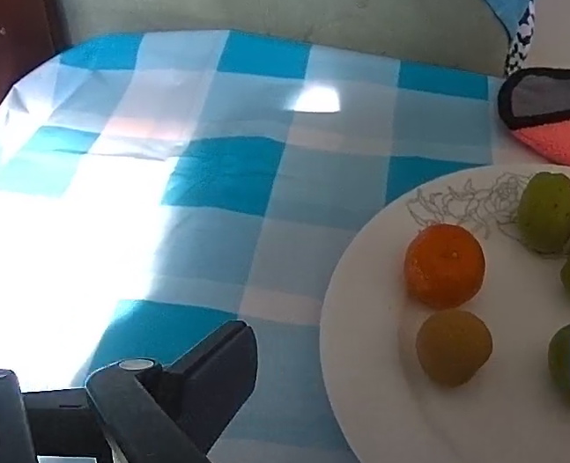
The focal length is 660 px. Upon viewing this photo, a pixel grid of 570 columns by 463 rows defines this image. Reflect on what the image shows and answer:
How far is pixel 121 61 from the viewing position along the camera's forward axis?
1.325 ft

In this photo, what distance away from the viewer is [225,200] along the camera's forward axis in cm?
32.0

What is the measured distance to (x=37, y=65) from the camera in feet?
1.333

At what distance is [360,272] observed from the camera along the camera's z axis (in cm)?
26.9

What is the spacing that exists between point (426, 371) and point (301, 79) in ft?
0.685

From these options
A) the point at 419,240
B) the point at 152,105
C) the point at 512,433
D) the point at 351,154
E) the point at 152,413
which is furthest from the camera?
the point at 152,105

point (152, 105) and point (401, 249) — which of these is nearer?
point (401, 249)

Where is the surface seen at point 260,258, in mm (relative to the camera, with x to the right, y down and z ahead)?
(-11, 12, 294)

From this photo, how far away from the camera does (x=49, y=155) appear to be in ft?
1.170

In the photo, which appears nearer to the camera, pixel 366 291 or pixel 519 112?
pixel 366 291

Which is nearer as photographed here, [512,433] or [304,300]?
[512,433]

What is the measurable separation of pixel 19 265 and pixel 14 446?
242 mm

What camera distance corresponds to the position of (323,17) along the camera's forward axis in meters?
0.394

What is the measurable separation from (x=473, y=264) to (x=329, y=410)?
0.263ft

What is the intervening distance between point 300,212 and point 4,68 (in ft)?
0.700

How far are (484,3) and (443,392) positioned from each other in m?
0.241

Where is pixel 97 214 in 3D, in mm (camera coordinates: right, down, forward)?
(-95, -7, 322)

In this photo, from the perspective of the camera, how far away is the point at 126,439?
0.274 feet

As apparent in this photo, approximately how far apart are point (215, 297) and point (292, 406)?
6.1 cm

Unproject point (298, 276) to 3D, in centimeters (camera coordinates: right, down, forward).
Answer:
(0.6, 2.0, 28.7)

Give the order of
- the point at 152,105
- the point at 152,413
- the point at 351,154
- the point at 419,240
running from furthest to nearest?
the point at 152,105
the point at 351,154
the point at 419,240
the point at 152,413

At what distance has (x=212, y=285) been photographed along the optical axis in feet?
0.935

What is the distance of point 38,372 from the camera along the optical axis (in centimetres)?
25.9
